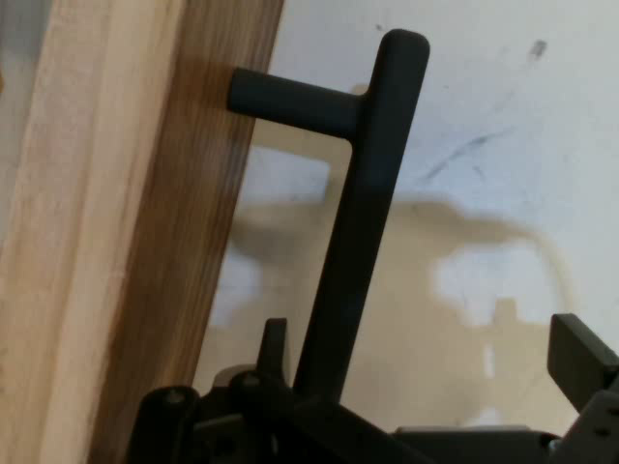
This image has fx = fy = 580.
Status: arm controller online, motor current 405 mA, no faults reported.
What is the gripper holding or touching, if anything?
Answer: It seems to be at the black bar, but contact isn't clear
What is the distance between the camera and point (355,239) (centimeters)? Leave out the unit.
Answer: 17.1
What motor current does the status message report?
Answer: The reported motor current is 405 mA.
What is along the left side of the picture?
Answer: A piece of wood
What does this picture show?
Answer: A close-up from a gripper camera shows a black bar with a short side post between the gripper's dark fingers and a wooden edge, with a pale, shadowed surface behind.
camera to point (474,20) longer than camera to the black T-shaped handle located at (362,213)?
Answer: Yep
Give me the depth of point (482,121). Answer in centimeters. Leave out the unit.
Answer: 23.8
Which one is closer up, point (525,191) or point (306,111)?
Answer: point (306,111)
